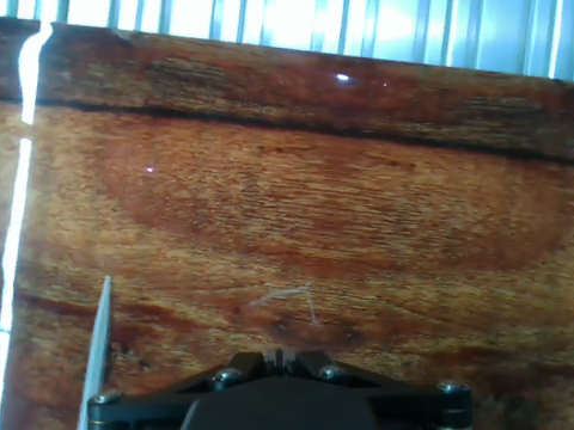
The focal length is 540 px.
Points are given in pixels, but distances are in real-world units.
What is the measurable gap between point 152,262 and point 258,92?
158 mm

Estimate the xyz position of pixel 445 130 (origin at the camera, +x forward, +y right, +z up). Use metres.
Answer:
(0.421, 0.124, 0.066)

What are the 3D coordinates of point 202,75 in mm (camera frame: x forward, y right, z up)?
(423, -66, 109)

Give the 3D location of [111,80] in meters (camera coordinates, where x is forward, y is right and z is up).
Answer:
(0.424, -0.137, 0.105)

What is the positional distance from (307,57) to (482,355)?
0.270 metres

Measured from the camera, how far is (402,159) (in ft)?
1.385

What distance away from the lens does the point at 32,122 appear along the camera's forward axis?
426 millimetres

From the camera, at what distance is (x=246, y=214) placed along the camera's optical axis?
1.394ft

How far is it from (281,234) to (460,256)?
0.141 m

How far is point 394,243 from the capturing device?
1.391 ft

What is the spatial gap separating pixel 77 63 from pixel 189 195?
5.31 inches

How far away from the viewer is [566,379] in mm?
425

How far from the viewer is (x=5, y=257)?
42.9cm

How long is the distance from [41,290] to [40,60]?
0.181 meters

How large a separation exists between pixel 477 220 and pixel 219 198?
0.666 ft

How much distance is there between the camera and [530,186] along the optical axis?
0.421 meters

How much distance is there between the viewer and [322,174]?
1.388ft

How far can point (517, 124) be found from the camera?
42.0cm
